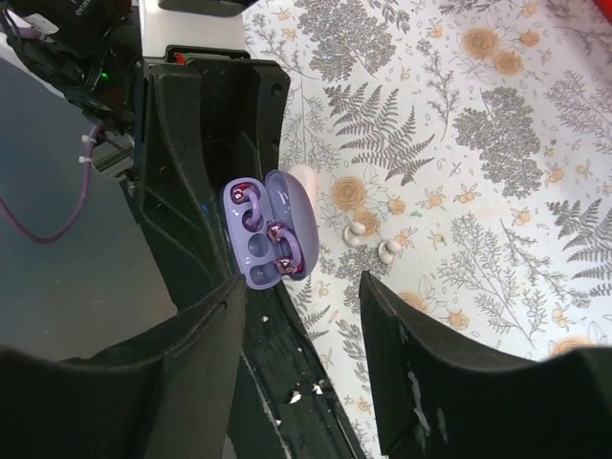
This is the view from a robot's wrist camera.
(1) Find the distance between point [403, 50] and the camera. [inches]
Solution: Point [403, 50] has a depth from the camera of 17.9 inches.
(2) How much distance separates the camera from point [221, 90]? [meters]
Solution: Looking through the camera, point [221, 90] is about 0.211 meters away.
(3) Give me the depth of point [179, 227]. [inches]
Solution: In camera coordinates, point [179, 227] has a depth of 9.1 inches.
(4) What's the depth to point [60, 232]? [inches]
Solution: The range from the camera to point [60, 232] is 19.4 inches.
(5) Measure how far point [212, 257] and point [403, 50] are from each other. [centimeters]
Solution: A straight line from point [212, 257] to point [403, 50] would be 38.0 centimeters long.
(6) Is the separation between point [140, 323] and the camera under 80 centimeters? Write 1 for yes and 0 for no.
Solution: 1
